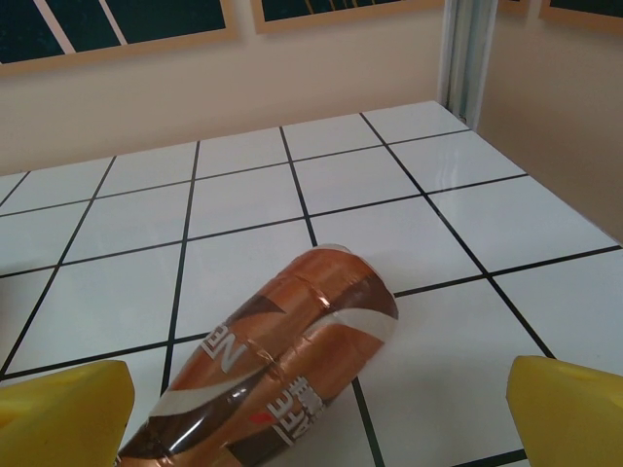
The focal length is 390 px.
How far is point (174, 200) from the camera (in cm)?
35.6
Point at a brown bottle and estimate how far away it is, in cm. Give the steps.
Position in the image: (282, 370)
Endpoints: (208, 334), (309, 427)
Size in pixels = sqrt((309 - 208)**2 + (427 - 334)**2) = 137 px
Physical size ~ 5.6 cm
Depth = focal length * physical size / size in pixels = 390 * 5.6 / 137 = 15.9 cm
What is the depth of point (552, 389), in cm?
7.7
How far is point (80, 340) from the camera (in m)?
0.24
